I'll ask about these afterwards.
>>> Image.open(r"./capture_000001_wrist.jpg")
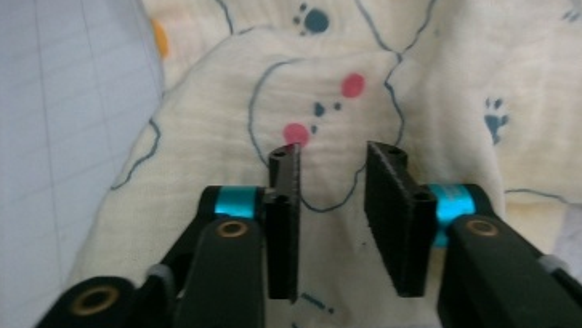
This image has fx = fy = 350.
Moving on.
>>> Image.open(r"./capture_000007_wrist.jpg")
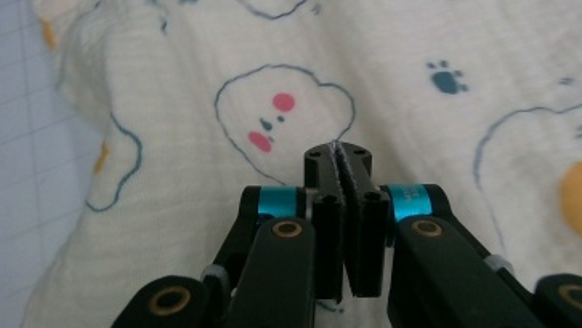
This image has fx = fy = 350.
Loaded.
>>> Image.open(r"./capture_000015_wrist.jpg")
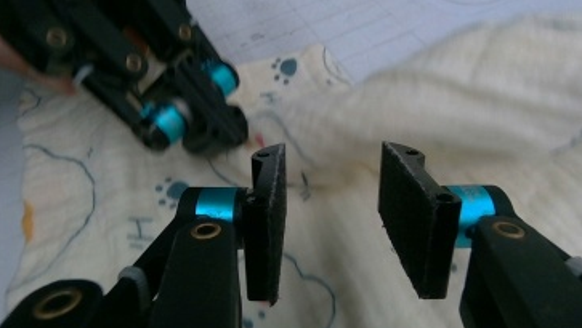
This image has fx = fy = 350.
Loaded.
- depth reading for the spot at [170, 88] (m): 0.131
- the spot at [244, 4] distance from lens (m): 0.237
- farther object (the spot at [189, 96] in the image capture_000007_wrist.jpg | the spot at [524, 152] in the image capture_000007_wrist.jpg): spot at [189, 96] in the image capture_000007_wrist.jpg
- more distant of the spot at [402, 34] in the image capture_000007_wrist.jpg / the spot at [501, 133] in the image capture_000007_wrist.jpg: spot at [402, 34] in the image capture_000007_wrist.jpg
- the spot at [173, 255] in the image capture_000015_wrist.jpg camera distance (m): 0.061
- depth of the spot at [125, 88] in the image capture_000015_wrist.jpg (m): 0.125
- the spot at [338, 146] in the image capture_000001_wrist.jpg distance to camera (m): 0.103
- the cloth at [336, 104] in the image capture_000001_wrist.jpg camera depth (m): 0.110
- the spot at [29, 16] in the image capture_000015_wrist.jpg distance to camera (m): 0.107
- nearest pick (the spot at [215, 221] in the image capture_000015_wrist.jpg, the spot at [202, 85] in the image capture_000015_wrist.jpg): spot at [215, 221] in the image capture_000015_wrist.jpg
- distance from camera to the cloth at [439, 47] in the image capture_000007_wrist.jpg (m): 0.133
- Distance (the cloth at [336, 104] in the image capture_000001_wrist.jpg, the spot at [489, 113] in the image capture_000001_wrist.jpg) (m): 0.044
